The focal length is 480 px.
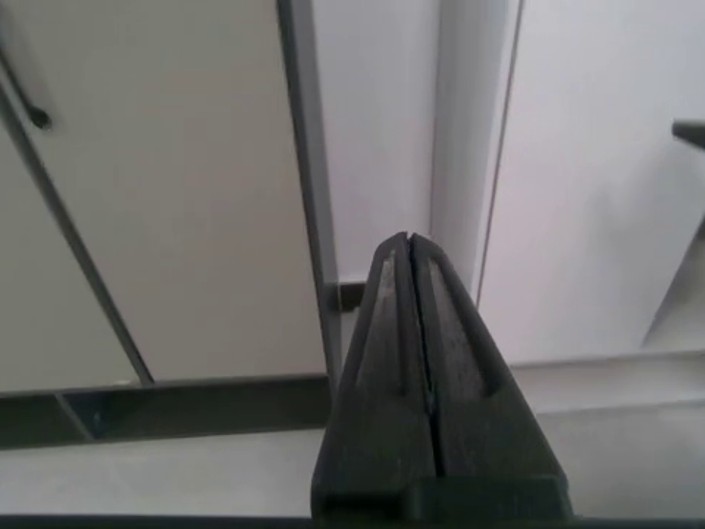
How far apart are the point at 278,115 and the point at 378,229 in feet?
1.300

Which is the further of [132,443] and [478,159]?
[132,443]

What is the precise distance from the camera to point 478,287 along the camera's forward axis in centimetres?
52.7

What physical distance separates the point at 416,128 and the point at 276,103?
0.323 meters

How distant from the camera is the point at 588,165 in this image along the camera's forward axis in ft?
1.441

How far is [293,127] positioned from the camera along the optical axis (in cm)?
40.1

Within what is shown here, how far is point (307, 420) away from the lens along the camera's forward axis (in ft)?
2.179

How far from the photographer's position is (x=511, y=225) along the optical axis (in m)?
0.475

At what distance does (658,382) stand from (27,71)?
2.670 ft

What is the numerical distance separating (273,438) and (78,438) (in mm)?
262

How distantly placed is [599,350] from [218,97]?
53.3 centimetres

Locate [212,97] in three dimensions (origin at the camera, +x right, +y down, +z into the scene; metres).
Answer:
(-0.111, -0.132, 0.387)

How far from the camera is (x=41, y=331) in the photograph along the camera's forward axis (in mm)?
529

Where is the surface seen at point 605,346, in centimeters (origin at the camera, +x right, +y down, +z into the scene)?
(32.4, 10.5, 59.4)

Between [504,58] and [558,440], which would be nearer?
[504,58]

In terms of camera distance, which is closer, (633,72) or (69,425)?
(633,72)

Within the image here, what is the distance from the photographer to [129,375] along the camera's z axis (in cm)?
57.4

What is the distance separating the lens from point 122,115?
0.397 metres

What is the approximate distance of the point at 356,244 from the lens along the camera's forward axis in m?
0.787

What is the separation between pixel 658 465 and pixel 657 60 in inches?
20.14

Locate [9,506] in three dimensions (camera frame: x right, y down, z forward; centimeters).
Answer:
(-44.2, 31.2, 62.4)
